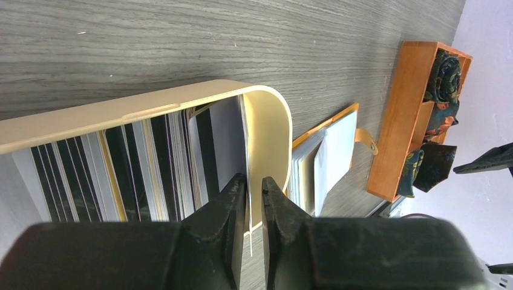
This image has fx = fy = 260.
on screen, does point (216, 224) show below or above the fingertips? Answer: below
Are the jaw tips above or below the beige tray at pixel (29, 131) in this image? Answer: below
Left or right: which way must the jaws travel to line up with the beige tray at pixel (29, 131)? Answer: left
